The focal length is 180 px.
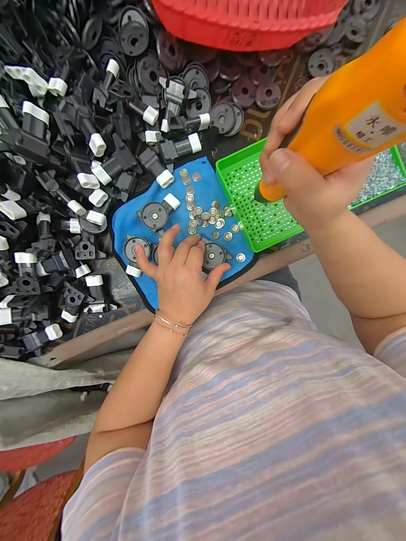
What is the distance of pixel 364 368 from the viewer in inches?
7.33

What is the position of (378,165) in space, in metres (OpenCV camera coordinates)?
(0.254, -0.152, 0.268)

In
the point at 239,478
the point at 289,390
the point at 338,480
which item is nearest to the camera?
the point at 338,480

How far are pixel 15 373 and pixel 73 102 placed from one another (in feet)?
1.375

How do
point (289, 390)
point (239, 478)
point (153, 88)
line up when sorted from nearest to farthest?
1. point (239, 478)
2. point (289, 390)
3. point (153, 88)

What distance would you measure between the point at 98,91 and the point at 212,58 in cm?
17.4

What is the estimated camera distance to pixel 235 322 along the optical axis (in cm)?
31.2

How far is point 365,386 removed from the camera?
0.571ft

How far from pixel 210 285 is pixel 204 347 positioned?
11.7 centimetres

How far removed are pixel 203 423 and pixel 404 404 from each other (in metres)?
0.178

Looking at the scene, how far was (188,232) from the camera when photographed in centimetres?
31.6

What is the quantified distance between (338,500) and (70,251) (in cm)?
40.1

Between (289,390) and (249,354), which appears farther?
(249,354)

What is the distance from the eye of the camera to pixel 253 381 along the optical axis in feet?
0.692

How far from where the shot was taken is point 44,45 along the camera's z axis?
276 millimetres

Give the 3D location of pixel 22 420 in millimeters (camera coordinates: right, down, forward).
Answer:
(-435, 362, 445)

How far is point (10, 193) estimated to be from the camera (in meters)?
0.257

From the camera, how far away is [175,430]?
0.203 m

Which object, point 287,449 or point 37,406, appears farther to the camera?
point 37,406

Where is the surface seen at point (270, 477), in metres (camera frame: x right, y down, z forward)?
(0.056, 0.169, 0.151)

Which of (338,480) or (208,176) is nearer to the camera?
(338,480)

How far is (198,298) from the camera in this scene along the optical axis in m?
0.246

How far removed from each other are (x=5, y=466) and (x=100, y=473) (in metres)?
0.905
